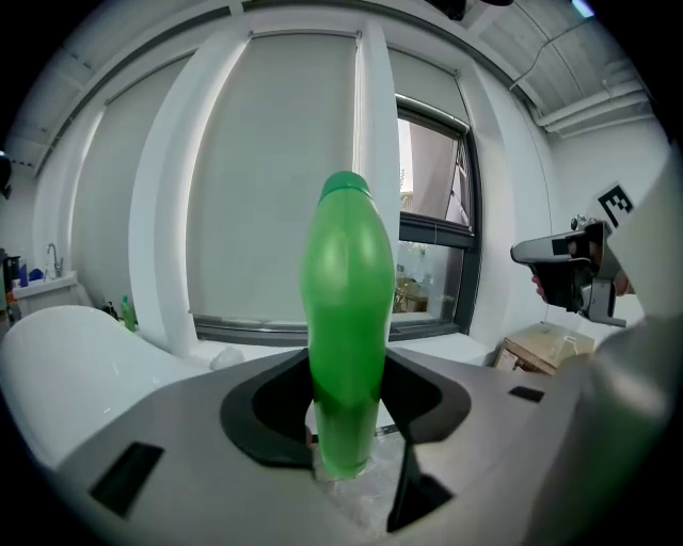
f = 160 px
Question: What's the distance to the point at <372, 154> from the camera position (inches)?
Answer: 18.1 in

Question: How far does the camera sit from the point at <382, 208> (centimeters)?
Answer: 48.1 cm

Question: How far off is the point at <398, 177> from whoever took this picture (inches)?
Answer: 18.7 in

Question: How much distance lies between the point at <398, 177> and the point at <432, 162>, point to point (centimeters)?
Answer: 83.8 cm

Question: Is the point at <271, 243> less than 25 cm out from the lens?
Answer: Nope

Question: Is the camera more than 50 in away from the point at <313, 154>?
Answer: Nope

